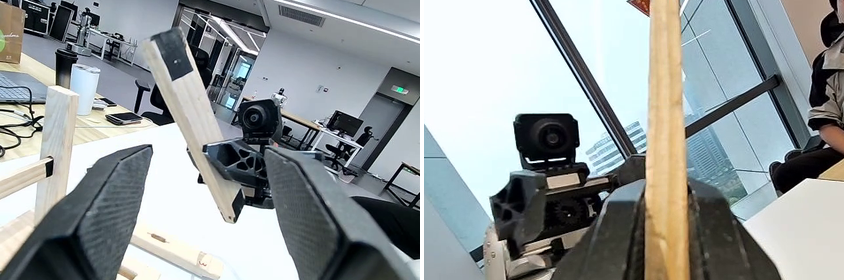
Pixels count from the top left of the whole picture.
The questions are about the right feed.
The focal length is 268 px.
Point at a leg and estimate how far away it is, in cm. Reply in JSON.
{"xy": [665, 118], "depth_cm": 8.8}
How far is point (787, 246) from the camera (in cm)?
49.5
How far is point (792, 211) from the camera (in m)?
0.593
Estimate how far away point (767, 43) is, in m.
1.629
